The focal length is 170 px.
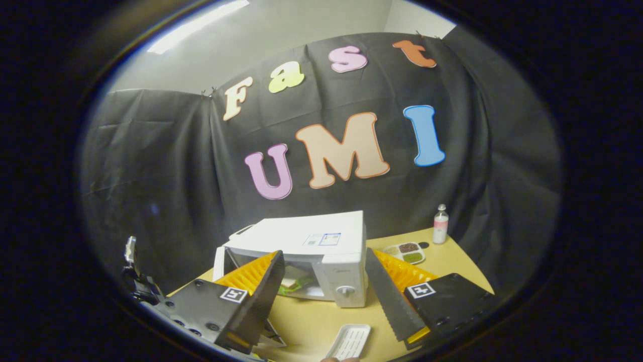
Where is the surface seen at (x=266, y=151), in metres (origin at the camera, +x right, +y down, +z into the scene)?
(-0.295, -0.202, 0.802)

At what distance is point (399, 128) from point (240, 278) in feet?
2.459

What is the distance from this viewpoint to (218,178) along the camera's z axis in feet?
3.128

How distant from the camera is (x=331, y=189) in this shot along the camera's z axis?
763mm

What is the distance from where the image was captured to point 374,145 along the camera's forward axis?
0.661 metres

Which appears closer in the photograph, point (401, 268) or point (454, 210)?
point (401, 268)

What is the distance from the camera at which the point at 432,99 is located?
1.726ft

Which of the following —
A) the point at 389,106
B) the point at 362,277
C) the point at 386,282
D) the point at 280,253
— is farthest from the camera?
the point at 389,106

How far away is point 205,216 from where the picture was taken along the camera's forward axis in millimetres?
830

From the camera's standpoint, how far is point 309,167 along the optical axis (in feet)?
2.499

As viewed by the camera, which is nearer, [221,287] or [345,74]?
[221,287]

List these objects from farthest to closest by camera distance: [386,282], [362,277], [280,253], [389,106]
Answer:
1. [389,106]
2. [362,277]
3. [280,253]
4. [386,282]

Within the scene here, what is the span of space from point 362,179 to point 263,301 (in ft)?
2.250

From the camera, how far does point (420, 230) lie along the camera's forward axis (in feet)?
2.309

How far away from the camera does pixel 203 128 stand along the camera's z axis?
866 mm

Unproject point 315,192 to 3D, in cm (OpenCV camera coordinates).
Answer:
(-3.7, 4.2, 78.6)

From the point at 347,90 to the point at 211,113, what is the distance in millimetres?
1027

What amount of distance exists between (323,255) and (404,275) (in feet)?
0.816

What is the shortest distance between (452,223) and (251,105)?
1.413m

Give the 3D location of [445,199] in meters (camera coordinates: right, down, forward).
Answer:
(0.622, 0.087, 0.642)

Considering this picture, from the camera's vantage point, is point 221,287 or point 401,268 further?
point 401,268

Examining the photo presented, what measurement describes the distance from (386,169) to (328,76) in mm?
604

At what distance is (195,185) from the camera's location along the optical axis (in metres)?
0.805
